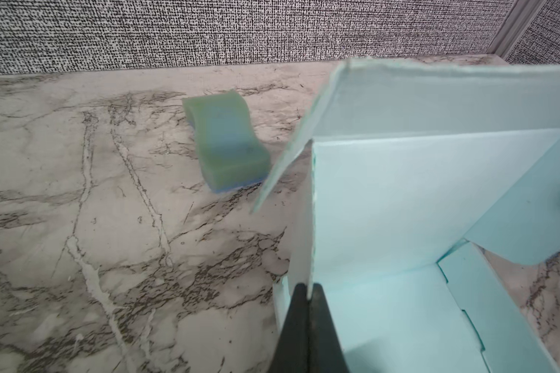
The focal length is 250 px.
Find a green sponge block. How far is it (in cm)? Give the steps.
Position in the image: (234, 158)
Endpoints: (196, 147), (253, 131)
Size in pixels = sqrt((253 - 196)^2 + (147 - 131)^2) = 59 px
True size ≈ 5.6 cm
Distance from the camera = focal length * true size / size in pixels = 250 * 5.6 / 59 = 23.7 cm
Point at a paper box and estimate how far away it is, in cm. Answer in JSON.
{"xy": [450, 164], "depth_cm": 12.4}
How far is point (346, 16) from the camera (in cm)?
44.8
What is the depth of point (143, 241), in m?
0.20
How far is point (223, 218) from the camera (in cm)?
22.4
